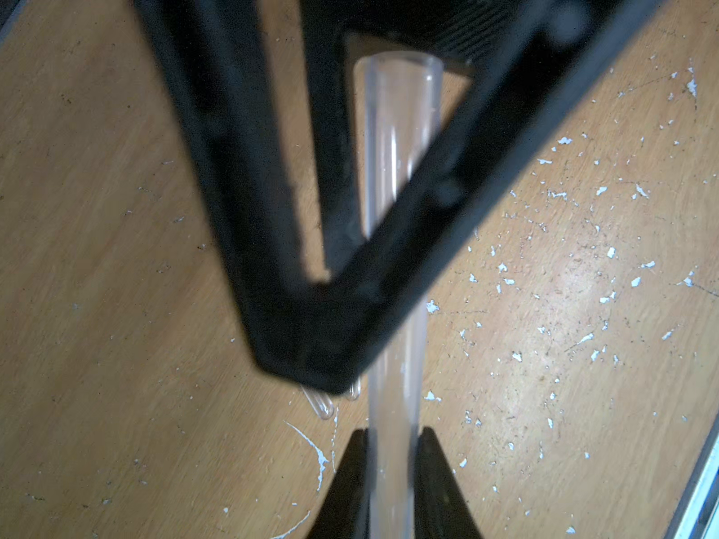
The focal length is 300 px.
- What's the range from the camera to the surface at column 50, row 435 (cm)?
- About 27.2 cm
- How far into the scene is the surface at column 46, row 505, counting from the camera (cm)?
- About 26.7 cm
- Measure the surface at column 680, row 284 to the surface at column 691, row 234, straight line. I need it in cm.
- About 4.2 cm
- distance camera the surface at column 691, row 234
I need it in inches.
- About 9.0 in
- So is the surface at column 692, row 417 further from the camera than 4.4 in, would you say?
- Yes
